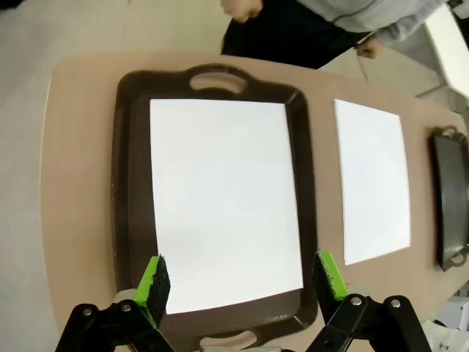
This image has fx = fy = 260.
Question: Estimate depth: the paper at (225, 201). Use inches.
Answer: Maybe 14.5 in.

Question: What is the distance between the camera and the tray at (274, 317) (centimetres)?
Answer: The tray at (274, 317) sits about 37.1 cm away.

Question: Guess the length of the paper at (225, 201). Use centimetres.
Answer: I'd guess 29.8 cm.

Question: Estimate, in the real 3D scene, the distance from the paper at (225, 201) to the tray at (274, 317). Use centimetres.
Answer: The distance is about 19.9 cm.

